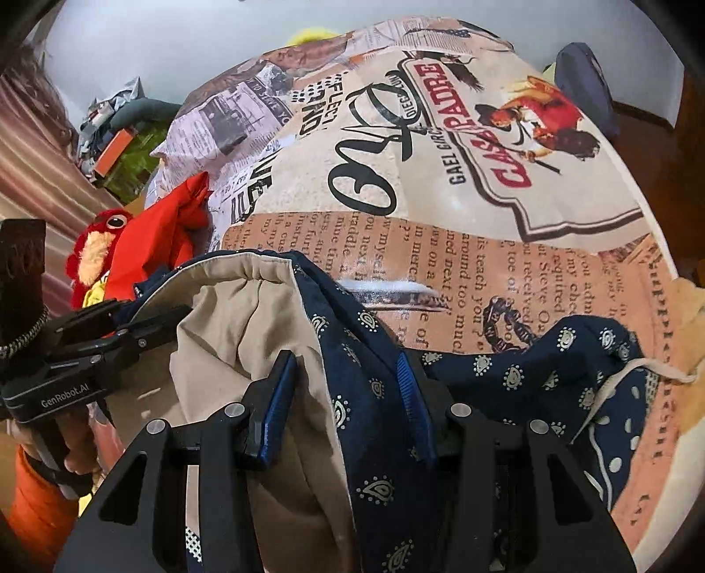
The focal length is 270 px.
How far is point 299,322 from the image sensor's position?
0.408 ft

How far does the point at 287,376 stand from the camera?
0.096 meters

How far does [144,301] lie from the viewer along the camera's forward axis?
0.137 m

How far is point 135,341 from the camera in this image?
0.114 m

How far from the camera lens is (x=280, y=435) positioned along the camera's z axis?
0.074 metres

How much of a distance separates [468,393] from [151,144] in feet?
5.864

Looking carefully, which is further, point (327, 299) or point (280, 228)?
point (280, 228)

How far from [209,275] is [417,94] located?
30.8cm

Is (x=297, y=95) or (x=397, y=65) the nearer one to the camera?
(x=397, y=65)

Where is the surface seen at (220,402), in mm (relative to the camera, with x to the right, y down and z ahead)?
(-56, 50, 107)

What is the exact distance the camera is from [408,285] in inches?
6.26

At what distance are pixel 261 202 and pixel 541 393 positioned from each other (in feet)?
0.825

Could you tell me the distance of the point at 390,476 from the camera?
0.075 m

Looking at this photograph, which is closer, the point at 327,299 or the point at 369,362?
the point at 369,362

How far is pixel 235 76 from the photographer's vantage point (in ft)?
1.347

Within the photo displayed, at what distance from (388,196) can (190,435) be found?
0.182 m

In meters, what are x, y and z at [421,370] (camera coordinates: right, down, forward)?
(0.029, 0.029, 0.094)
